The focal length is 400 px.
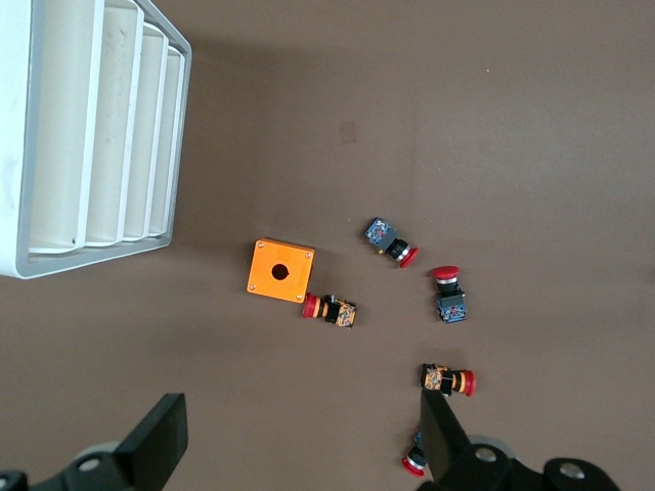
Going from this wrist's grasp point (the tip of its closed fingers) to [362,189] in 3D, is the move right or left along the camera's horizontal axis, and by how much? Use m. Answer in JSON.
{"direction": "right", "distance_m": 0.056}

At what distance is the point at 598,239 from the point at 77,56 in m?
0.680

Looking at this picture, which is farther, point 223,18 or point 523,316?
point 523,316

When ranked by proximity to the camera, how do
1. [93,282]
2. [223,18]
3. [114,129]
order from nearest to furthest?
1. [114,129]
2. [223,18]
3. [93,282]

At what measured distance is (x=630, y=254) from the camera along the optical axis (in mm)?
582

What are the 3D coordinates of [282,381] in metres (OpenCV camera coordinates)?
(-0.073, 0.200, 0.604)

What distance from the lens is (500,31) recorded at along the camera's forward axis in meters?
0.547

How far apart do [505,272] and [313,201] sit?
0.989 feet

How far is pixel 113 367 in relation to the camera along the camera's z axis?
0.603 m

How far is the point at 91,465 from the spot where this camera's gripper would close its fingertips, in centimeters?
8.1

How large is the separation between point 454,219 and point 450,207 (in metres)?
0.019

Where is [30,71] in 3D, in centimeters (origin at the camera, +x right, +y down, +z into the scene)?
(-21.7, -12.9, 28.4)

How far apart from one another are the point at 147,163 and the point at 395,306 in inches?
15.29

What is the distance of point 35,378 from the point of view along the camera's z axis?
1.985 ft

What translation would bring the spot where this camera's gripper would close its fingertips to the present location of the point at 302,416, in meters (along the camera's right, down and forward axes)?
(-0.033, 0.196, 0.447)

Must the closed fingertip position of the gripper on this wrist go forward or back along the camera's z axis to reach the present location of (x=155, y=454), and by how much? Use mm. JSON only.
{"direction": "back", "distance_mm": 41}

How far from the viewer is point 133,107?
42.3 centimetres

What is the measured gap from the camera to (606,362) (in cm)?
60.1

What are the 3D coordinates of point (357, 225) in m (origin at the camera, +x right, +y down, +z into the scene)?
(0.039, -0.035, 0.578)

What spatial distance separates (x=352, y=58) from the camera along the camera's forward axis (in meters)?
0.551

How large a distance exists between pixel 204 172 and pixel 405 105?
0.302 m

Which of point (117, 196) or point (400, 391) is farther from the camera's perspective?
point (400, 391)

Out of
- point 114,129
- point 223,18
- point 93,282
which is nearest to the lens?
point 114,129

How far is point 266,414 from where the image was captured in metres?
0.611

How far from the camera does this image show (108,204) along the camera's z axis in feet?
1.372

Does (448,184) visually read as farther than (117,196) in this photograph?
Yes

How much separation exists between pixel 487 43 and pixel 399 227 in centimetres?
28.3
